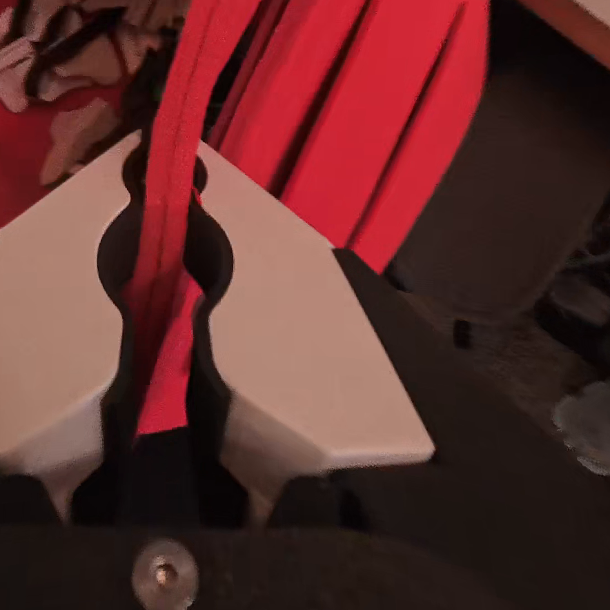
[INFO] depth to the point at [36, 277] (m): 0.081
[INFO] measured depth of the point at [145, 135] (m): 0.113
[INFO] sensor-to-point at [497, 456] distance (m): 0.075
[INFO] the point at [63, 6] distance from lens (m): 0.335
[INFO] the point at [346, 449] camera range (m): 0.072
